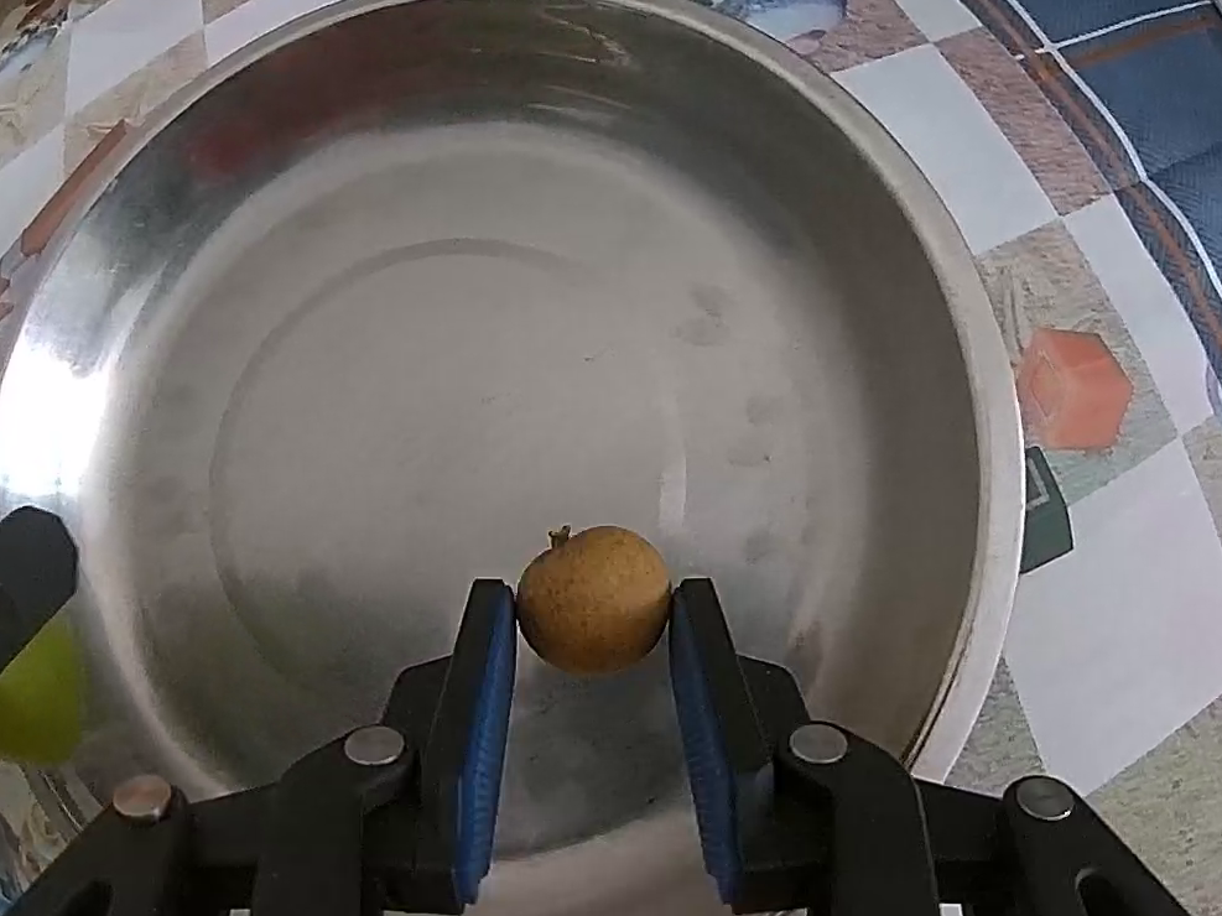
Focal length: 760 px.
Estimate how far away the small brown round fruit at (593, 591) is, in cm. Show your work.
True span ≈ 2.4 cm
Edges: (593, 527), (593, 674)
Span in the image = 674 − 527 = 147 px
Distance = focal length × true span / span in the image = 760 × 2.4 / 147 = 12.4 cm
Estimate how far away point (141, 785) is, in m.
0.066
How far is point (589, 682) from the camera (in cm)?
14.9
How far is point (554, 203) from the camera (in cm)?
17.9
